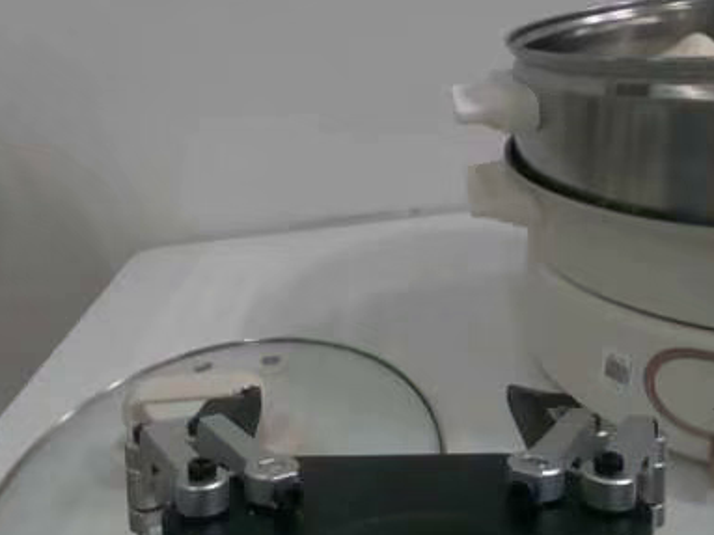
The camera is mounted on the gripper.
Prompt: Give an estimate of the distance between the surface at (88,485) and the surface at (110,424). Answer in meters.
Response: approx. 0.060 meters

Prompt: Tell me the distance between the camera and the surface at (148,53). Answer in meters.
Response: approx. 0.657 meters

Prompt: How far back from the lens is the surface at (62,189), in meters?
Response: approx. 0.728 meters

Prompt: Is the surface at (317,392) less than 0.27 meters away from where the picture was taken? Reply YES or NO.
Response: NO

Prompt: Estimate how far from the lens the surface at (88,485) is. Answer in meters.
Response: approx. 0.388 meters

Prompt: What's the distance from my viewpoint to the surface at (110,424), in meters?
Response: approx. 0.442 meters

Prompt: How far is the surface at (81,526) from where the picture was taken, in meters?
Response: approx. 0.359 meters

